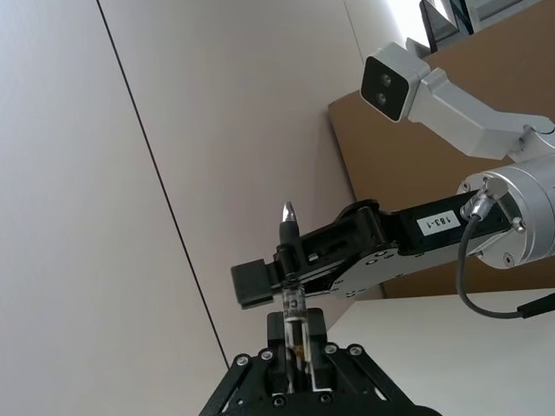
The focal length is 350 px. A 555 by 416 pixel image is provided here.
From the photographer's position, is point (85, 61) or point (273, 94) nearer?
point (85, 61)

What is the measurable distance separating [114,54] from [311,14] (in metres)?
0.764

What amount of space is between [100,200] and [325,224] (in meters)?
0.548

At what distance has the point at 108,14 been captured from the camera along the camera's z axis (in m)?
0.534

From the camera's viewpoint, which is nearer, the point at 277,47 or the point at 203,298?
the point at 203,298

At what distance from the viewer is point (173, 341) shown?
1.653 feet

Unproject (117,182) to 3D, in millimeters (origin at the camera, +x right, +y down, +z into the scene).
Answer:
(-224, -35, 493)

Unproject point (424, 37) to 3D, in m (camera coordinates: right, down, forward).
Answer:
(0.845, -0.982, 1.988)

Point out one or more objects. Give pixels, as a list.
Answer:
- clear-barrelled pen (293,307)

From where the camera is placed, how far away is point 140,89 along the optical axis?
1.805ft

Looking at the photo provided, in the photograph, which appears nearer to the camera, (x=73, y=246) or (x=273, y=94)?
(x=73, y=246)

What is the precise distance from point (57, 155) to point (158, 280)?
0.212 m

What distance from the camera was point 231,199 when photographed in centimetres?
65.4

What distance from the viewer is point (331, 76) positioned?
3.629 ft

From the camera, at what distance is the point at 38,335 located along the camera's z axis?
0.384 meters

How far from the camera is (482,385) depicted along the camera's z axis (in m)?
0.520

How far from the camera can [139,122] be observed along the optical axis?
539 mm

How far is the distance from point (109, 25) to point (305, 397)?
23.49 inches
